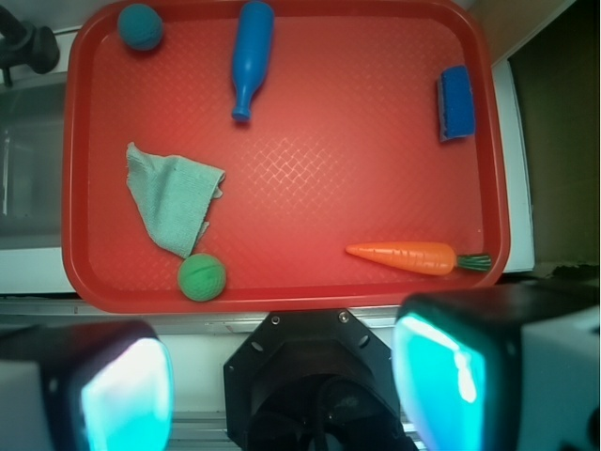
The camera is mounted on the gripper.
Where along the depth axis is pixel 315,203, counting from the camera, in centimeters? Answer in a sentence.
Answer: From where the picture was taken, pixel 315,203 is about 29.0 cm away.
Pixel 258,163 is how far from the camera, in centimeters? Answer in a sentence.
Answer: The estimated depth of pixel 258,163 from the camera is 29.0 cm.
Pixel 453,149 is how far from the camera, in centimeters? Answer in a sentence.
Answer: The camera is separated from pixel 453,149 by 29.6 cm.
